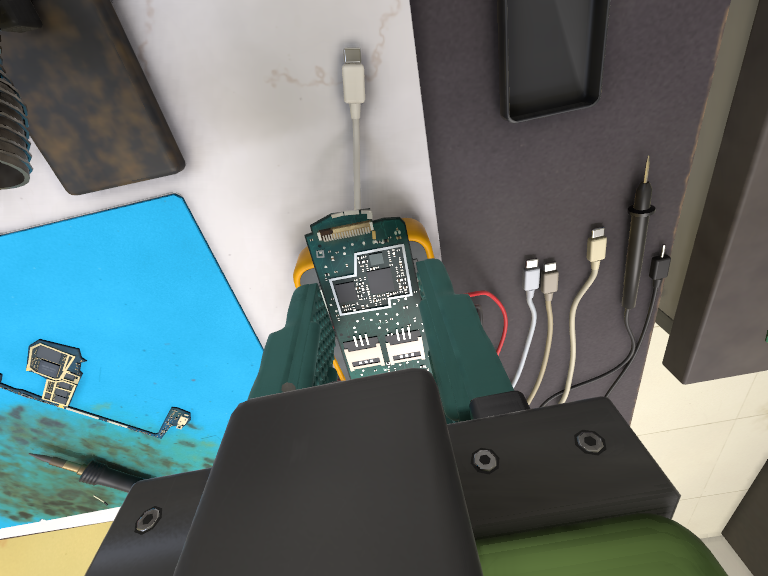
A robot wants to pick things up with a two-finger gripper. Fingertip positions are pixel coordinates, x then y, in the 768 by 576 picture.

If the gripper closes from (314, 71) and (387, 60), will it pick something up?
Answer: Yes

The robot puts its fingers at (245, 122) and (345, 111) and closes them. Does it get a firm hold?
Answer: No

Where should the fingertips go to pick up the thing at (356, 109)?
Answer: [[307, 147], [402, 140]]

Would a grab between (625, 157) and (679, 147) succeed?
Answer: No

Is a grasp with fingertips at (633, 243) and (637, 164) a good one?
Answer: No

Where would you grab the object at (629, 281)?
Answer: [[596, 272], [663, 241]]

